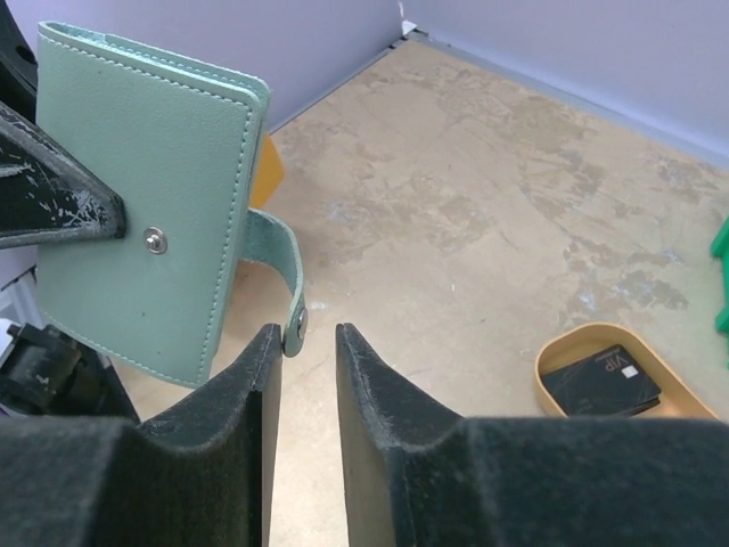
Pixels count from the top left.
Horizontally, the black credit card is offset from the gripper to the right.
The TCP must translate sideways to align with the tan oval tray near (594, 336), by 26.7 centimetres to the right.
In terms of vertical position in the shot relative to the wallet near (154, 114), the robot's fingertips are further down.
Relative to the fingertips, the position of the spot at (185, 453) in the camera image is lower.
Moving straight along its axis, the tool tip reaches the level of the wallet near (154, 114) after 4.3 centimetres.
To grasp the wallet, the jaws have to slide left.
